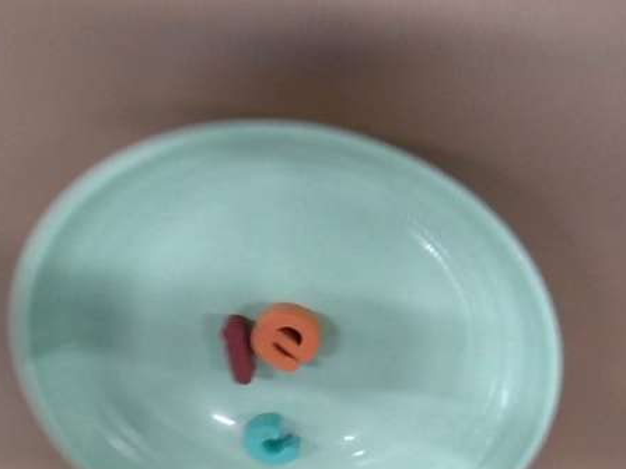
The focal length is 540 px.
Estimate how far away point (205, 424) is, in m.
0.237
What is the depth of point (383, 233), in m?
0.183
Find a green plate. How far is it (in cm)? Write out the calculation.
Pixel: (100, 247)
Opposite edges: (10, 303), (561, 381)
Apparent span = √((561 − 10)² + (381 − 303)²) = 556 px
Real span ≈ 19.3 cm
Depth = focal length × real span ÷ apparent span = 540 × 19.3 ÷ 556 = 18.7 cm
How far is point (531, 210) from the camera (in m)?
0.182
